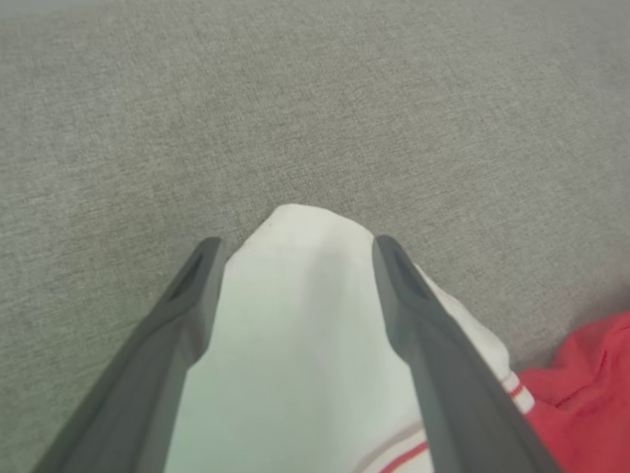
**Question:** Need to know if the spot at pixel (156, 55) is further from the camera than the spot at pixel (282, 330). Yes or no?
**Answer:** yes

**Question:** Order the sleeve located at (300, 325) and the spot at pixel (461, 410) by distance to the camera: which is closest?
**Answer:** the spot at pixel (461, 410)

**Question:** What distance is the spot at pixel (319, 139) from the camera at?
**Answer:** That's 17.5 cm.

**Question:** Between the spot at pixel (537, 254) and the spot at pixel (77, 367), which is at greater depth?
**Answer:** It would be the spot at pixel (537, 254).

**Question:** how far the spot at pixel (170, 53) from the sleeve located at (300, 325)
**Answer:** It comes to 13.8 cm.

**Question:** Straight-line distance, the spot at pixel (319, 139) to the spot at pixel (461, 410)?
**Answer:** I'd say 13.7 cm.

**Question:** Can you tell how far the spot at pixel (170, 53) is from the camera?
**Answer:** Close to 17.2 cm.

